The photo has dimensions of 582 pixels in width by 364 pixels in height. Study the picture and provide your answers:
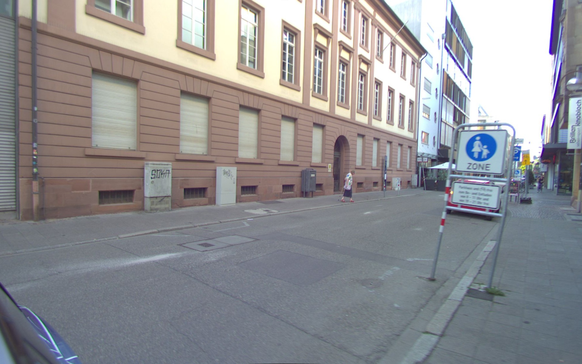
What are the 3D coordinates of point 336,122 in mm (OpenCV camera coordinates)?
(3088, -3484, 18623)

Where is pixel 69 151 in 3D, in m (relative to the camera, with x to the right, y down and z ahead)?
(-5.78, -0.77, 8.07)

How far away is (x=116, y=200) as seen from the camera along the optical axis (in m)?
9.12

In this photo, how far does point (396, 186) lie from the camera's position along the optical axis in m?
26.1

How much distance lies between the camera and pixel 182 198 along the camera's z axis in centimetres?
1062

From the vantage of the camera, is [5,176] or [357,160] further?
[357,160]

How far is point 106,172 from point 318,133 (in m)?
11.6

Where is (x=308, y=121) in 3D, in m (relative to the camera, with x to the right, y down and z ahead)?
(1.19, -3.14, 16.38)

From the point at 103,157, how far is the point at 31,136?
1.67m

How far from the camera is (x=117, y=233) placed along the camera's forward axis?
23.6ft

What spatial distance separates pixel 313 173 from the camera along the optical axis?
1596 cm

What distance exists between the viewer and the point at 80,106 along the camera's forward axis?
8.20 meters

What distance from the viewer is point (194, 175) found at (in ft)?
36.1

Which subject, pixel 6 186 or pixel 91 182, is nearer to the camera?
pixel 6 186

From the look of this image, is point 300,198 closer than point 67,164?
No

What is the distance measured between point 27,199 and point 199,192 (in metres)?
4.99

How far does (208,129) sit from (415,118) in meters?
25.3

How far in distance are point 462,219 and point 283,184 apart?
7.69 metres

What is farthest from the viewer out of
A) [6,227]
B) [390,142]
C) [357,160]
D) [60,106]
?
[390,142]

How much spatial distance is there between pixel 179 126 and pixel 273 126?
4.84m

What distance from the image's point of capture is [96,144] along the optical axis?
8.74 meters

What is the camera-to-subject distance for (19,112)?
7252 millimetres

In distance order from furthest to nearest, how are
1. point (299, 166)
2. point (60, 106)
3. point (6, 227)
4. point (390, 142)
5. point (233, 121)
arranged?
1. point (390, 142)
2. point (299, 166)
3. point (233, 121)
4. point (60, 106)
5. point (6, 227)
